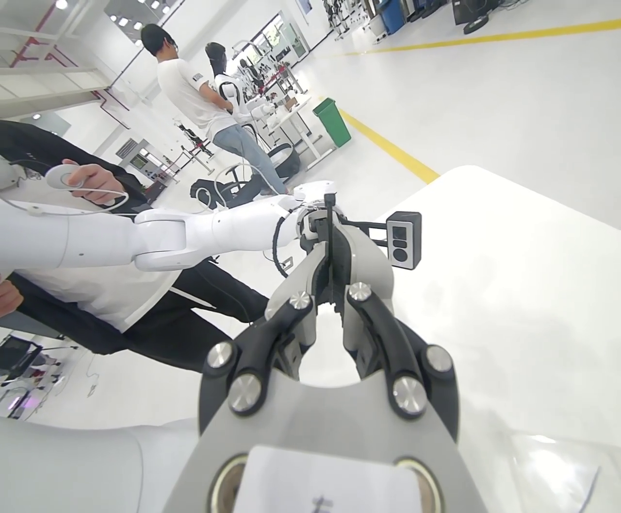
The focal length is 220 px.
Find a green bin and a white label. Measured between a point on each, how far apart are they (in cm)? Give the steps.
Green bin: at (326, 111), depth ≈ 243.8 cm
White label: at (281, 481), depth ≈ 4.5 cm
Offset in the image plane ≈ 150.3 cm
Depth offset = 243.8 - 4.5 = 239.3 cm
Distance = √(offset in the image plane² + depth offset²) = √(150.3² + 239.3²) = 282.6 cm
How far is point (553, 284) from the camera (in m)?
0.330
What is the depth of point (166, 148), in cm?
585.1
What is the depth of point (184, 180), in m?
5.584
